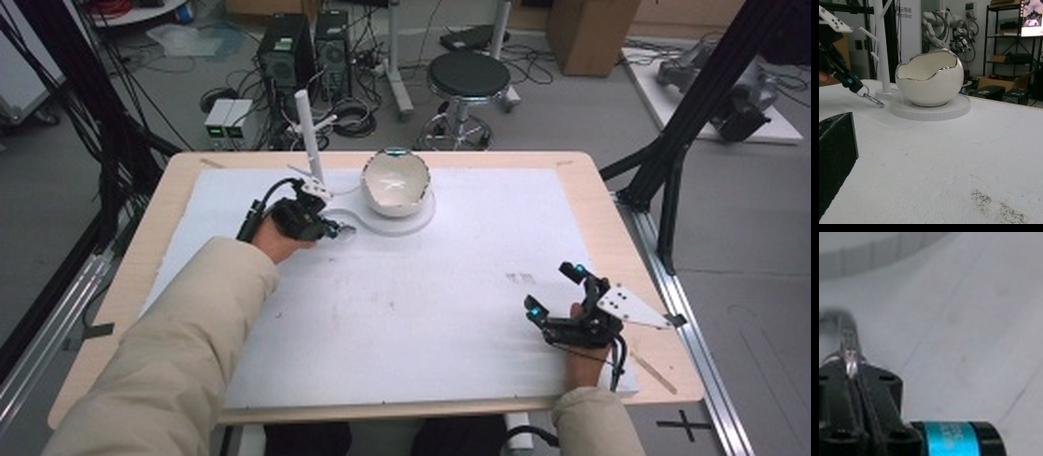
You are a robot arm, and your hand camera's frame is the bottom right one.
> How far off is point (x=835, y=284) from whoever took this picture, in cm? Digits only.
16.6
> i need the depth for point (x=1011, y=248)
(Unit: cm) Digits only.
18.3
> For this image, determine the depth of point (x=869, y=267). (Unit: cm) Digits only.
17.0
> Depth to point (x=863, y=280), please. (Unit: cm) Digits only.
16.9
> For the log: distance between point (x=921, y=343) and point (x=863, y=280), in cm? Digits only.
3.1
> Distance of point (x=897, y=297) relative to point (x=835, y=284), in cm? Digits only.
2.2
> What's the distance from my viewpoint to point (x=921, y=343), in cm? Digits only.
16.1
